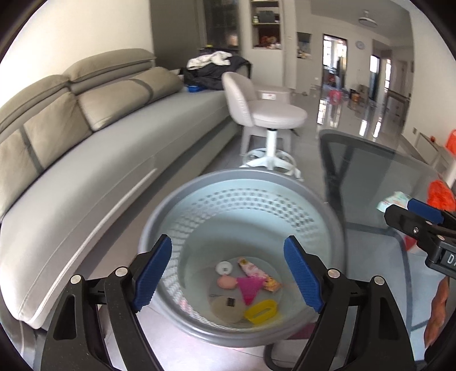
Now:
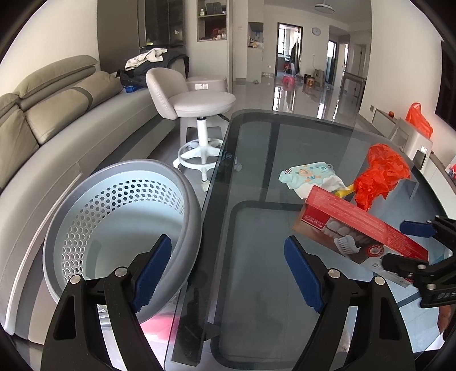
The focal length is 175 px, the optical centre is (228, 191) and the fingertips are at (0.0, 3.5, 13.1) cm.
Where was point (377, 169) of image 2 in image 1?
[436, 201]
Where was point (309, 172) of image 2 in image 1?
[399, 203]
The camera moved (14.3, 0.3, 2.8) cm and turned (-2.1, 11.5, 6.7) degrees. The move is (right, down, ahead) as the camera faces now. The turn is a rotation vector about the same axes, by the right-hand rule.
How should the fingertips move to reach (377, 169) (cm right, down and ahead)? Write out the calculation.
Same point in image 1: (436, 201)
Lens distortion: too large to triangulate
Depth ≈ 20.8 cm
Right of the camera ≈ 24.5 cm
Down from the camera ≈ -3.6 cm
Offset = (right, down, depth) − fingertips = (24.5, -3.6, 20.8) − (0.0, 3.5, 13.1) = (24.5, -7.1, 7.7) cm
Is that point where the fingertips would close? no
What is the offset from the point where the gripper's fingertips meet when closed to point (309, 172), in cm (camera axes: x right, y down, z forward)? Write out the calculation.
Same point in image 1: (399, 203)
Lens distortion: too large to triangulate
Depth ≈ 23.5 cm
Right of the camera ≈ 11.9 cm
Down from the camera ≈ -2.7 cm
Offset = (right, down, depth) − fingertips = (11.9, -2.7, 23.5) − (0.0, 3.5, 13.1) = (11.9, -6.2, 10.4) cm
Is that point where the fingertips would close? no
